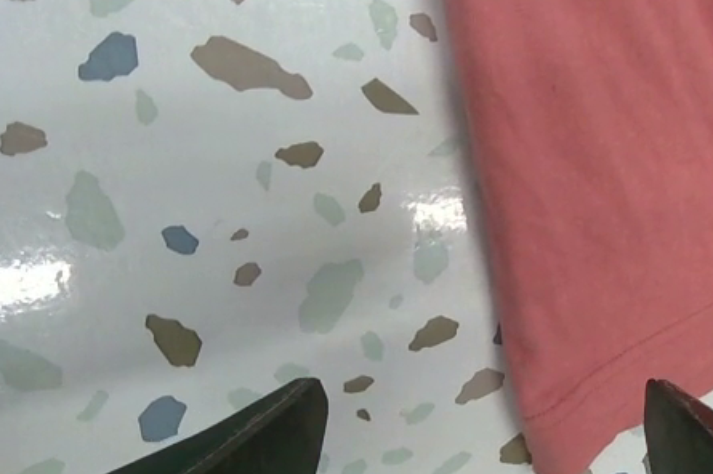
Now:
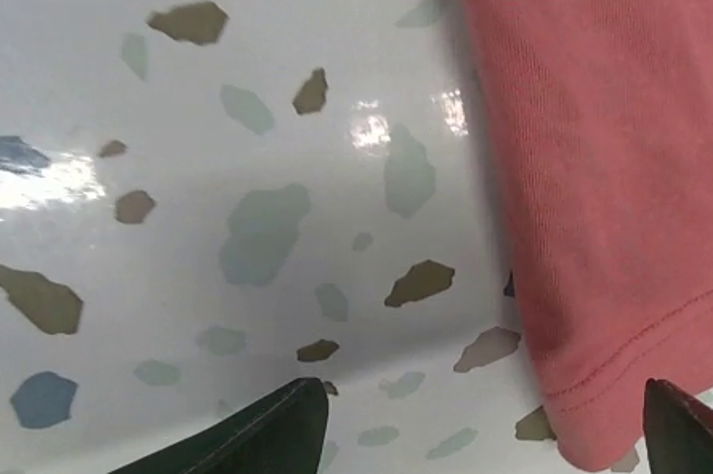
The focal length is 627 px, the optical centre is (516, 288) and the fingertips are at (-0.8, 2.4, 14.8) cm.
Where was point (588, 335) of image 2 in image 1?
[556, 371]
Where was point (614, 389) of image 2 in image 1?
[576, 414]
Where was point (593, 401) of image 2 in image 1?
[561, 423]
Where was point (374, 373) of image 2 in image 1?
[397, 403]
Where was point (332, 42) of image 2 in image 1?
[387, 166]
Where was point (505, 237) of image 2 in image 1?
[495, 300]
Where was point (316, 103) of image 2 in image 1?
[373, 205]
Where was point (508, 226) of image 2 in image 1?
[498, 291]
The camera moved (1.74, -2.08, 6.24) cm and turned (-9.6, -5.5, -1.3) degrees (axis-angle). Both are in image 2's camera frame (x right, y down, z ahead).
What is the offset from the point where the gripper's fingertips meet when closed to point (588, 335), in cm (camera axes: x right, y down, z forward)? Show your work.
Same point in image 1: (556, 371)
Lens distortion: small
With the camera's turn undone = (556, 371) rotated by (9.6, 5.5, 1.3) degrees = (616, 267)
Shift in y = 267 − 335 = -68 px
Pixels from centre = 267 − 288 = -21 px
Depth = (focal length × move down − pixels from centre × move ahead) ÷ shift = (627 × (-2.08) − (-21) × 6.24) ÷ (-68) = (-1304.16 − (-131.04)) ÷ (-68) = -1173.12 ÷ (-68) = 17.3 cm
Right of the camera = (x − centre x) × depth ÷ focal length = (588 − 516) × 17.3 ÷ 627 = 2.0 cm
Down from the camera = (y − centre y) × depth ÷ focal length = (335 − 288) × 17.3 ÷ 627 = 1.3 cm
Offset = (right, down, depth) − fingertips = (2.0, 1.3, 17.3) − (-0.8, 2.4, 14.8) = (2.8, -1.1, 2.5) cm
Is that point where the fingertips would close? no
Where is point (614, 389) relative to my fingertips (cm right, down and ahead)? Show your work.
Same point in image 1: (576, 414)
Lens distortion: small
With the camera's turn undone = (576, 414) rotated by (9.6, 5.5, 1.3) degrees = (634, 310)
Shift in y = 310 − 389 = -79 px
Pixels from centre = 310 − 288 = 22 px
Depth = (focal length × move down − pixels from centre × move ahead) ÷ shift = (627 × (-2.08) − 22 × 6.24) ÷ (-79) = (-1304.16 − 137.28) ÷ (-79) = -1441.44 ÷ (-79) = 18.2 cm
Right of the camera = (x − centre x) × depth ÷ focal length = (614 − 516) × 18.2 ÷ 627 = 2.8 cm
Down from the camera = (y − centre y) × depth ÷ focal length = (389 − 288) × 18.2 ÷ 627 = 2.9 cm
Offset = (right, down, depth) − fingertips = (2.8, 2.9, 18.2) − (-0.8, 2.4, 14.8) = (3.6, 0.5, 3.4) cm
Is that point where the fingertips would close? no
